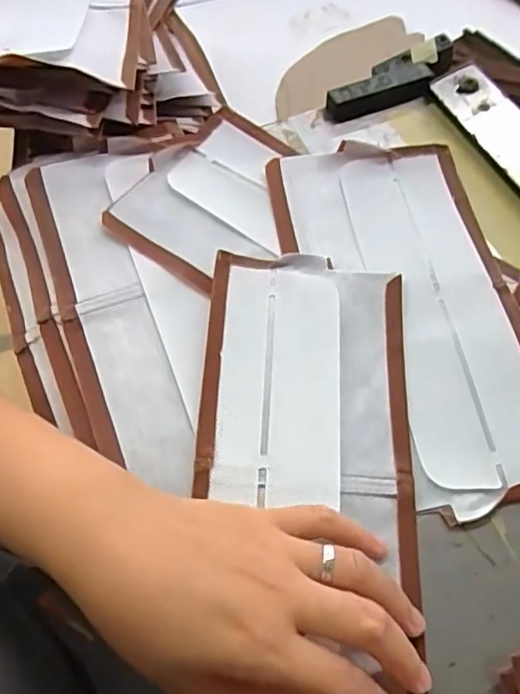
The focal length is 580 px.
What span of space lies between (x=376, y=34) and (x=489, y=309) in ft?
1.531

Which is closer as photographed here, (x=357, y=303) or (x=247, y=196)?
(x=357, y=303)

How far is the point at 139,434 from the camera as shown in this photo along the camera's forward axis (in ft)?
0.952

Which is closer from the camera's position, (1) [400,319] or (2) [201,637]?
(2) [201,637]

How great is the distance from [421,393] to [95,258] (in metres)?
0.199

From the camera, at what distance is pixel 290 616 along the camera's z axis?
0.217 metres

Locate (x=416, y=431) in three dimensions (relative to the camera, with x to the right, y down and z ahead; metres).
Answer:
(0.079, 0.043, 0.292)

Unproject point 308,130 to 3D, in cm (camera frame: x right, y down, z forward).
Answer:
(3.4, -15.1, 39.7)

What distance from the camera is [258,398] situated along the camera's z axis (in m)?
0.293

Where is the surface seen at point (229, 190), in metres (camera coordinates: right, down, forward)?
(-0.019, -0.099, 0.363)

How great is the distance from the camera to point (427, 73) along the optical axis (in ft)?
1.321

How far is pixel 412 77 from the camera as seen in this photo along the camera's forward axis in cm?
39.9

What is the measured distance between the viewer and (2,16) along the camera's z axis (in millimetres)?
380

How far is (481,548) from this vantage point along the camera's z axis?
0.880 ft

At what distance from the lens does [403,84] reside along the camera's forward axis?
0.397m

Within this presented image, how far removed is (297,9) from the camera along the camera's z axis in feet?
2.202

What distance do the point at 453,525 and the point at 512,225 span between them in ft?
0.617

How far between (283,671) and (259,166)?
0.283 metres

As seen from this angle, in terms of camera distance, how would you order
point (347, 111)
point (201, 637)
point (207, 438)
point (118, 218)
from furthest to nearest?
1. point (347, 111)
2. point (118, 218)
3. point (207, 438)
4. point (201, 637)

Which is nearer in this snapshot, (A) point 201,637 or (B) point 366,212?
(A) point 201,637

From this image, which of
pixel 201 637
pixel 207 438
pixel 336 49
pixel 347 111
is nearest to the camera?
pixel 201 637

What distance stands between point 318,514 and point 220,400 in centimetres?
7.6

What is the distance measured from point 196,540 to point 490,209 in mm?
268
